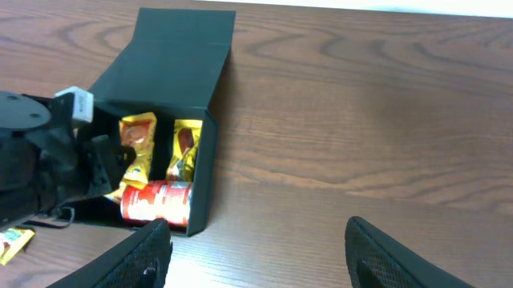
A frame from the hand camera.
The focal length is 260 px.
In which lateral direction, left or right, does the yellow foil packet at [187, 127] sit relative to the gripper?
Left
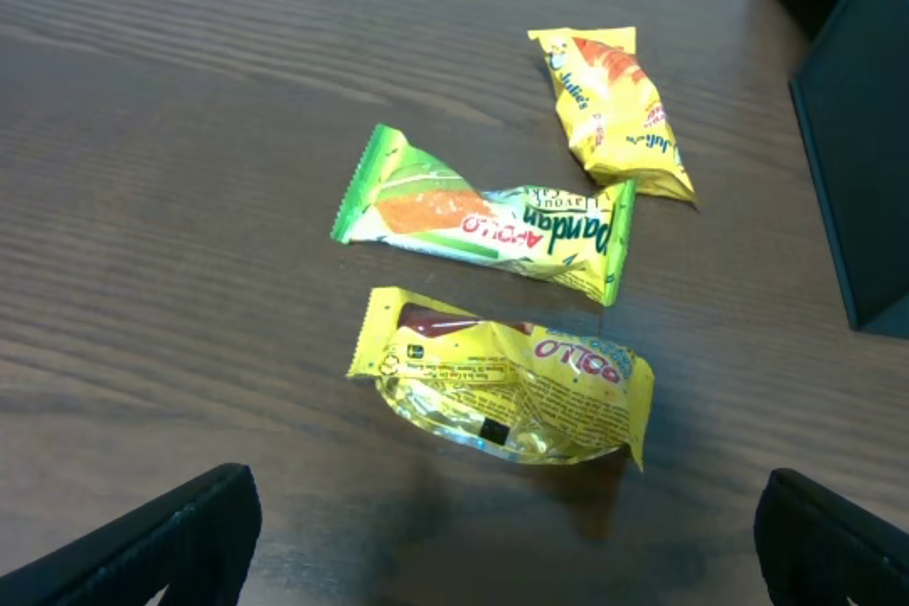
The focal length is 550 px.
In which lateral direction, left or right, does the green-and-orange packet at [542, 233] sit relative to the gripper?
Right
